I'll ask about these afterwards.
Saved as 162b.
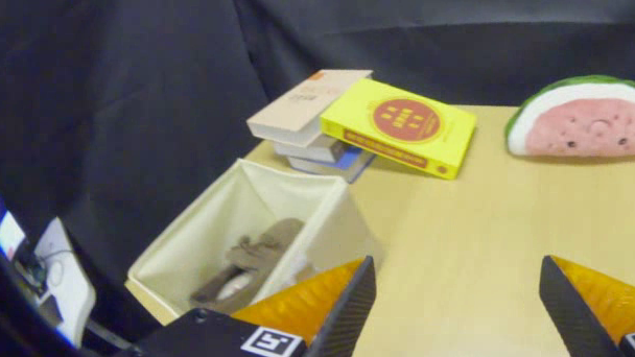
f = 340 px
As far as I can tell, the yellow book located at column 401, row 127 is 565 mm from the camera.
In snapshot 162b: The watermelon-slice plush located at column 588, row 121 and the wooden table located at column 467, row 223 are 269 mm apart.
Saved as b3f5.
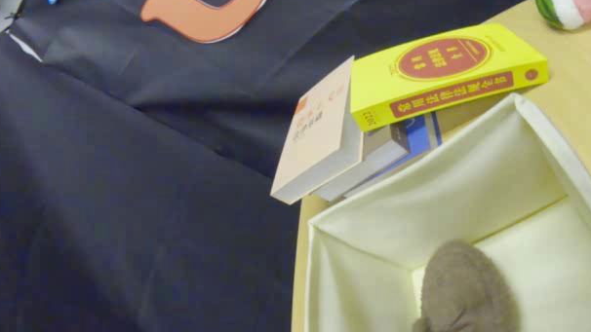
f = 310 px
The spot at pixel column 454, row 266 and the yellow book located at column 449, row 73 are 266 mm apart.
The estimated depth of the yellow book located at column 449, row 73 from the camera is 341 mm.
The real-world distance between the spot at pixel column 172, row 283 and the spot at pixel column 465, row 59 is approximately 852 mm.
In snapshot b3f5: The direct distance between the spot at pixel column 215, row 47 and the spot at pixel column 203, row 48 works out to 35 mm.
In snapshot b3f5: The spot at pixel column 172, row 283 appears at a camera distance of 742 mm.
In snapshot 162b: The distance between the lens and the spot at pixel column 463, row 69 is 740 mm.
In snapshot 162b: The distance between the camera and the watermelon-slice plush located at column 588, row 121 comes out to 384 mm.
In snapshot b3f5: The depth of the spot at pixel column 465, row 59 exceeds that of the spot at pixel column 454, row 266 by 123 mm.
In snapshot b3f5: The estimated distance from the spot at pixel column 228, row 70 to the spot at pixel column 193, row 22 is 191 mm.
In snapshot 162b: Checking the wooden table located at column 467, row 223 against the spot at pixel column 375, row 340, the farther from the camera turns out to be the wooden table located at column 467, row 223.
